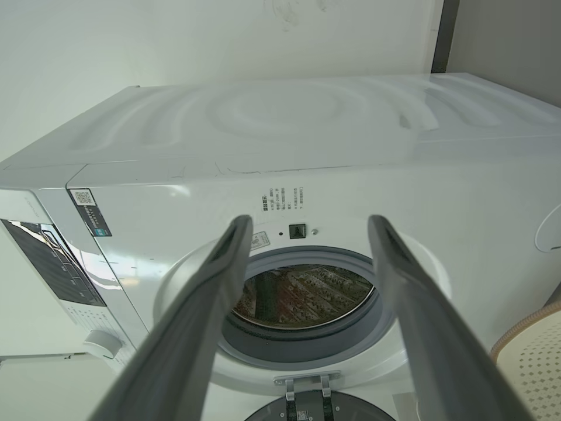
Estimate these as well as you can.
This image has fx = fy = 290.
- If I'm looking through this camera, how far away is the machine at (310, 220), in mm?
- About 369 mm.
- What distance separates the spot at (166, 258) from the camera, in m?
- I'd estimate 0.378 m.
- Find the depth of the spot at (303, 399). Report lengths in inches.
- Roughly 23.2 in from the viewpoint.
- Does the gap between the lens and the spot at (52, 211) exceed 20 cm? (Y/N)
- Y
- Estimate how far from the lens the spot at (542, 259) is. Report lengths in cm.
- That's 40.8 cm.
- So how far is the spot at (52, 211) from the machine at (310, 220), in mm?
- ~293 mm
